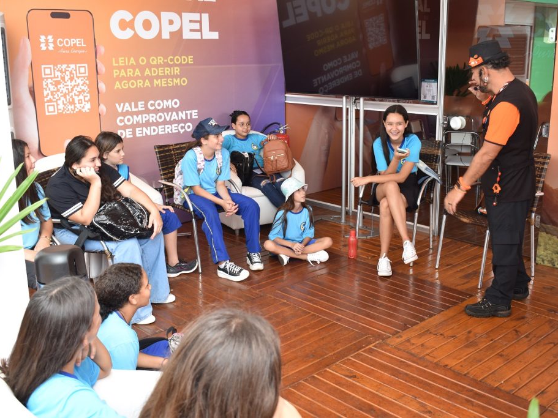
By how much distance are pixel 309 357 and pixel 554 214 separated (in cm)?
274

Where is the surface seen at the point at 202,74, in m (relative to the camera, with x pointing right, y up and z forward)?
(-0.81, 1.43, 6.75)

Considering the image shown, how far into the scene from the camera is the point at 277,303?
465cm

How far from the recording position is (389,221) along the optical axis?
215 inches

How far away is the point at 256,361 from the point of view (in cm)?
139

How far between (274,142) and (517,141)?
269 cm

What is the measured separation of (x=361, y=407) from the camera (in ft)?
10.5

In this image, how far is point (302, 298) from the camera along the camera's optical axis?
4.72m

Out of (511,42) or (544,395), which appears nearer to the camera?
(544,395)

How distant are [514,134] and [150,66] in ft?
12.2

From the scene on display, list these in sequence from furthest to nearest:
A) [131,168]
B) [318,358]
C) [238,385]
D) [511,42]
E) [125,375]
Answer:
[131,168] > [511,42] > [318,358] > [125,375] > [238,385]

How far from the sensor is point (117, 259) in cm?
443

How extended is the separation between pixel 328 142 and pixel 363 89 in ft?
5.50

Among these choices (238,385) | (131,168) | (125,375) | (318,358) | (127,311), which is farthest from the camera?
(131,168)

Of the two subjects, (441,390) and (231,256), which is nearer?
(441,390)

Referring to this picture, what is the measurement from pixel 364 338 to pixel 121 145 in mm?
2327

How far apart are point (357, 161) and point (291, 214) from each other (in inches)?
90.5

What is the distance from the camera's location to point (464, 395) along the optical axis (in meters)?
3.31

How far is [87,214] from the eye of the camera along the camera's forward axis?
431 centimetres

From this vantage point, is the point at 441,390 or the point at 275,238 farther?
the point at 275,238

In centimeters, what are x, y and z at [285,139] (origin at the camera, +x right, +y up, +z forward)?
(7, 77, 700)

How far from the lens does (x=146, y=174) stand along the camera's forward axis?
652 centimetres

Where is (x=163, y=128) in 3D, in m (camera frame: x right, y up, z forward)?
(-1.19, 0.83, 6.55)
